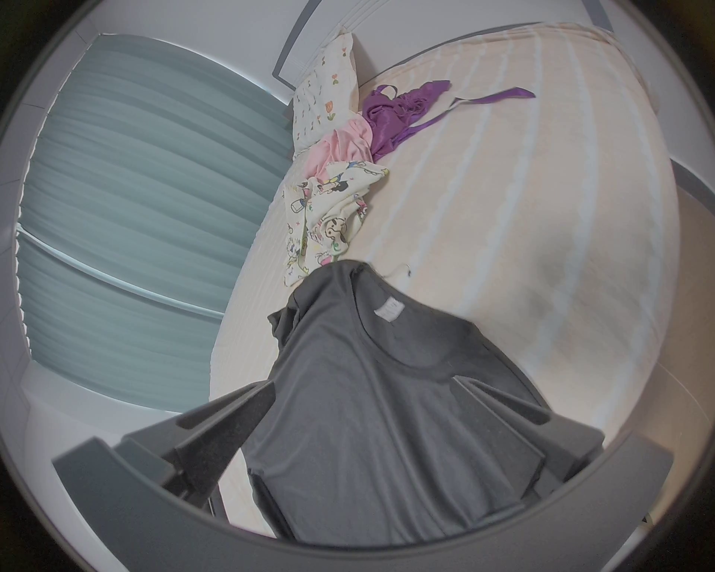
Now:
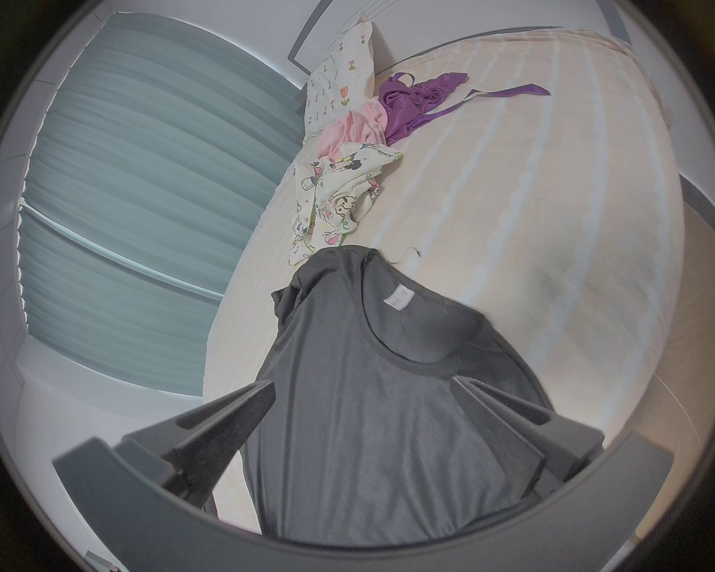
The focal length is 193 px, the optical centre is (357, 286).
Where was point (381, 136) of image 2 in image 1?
[367, 153]
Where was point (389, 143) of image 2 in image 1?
[375, 159]
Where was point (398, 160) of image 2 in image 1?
[384, 177]
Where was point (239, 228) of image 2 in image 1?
[234, 246]
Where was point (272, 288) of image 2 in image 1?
[269, 309]
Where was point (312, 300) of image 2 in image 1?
[309, 317]
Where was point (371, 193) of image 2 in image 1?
[360, 213]
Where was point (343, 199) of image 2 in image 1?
[332, 221]
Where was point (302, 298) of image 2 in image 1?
[300, 318]
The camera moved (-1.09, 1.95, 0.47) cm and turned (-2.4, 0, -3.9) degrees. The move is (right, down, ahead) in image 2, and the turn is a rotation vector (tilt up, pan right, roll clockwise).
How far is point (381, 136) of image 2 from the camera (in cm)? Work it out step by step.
In image 1: (367, 153)
Lens distortion: too large to triangulate
Depth: about 33.4 cm
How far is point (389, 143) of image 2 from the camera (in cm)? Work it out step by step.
In image 1: (375, 159)
Lens distortion: too large to triangulate
Depth: about 34.7 cm
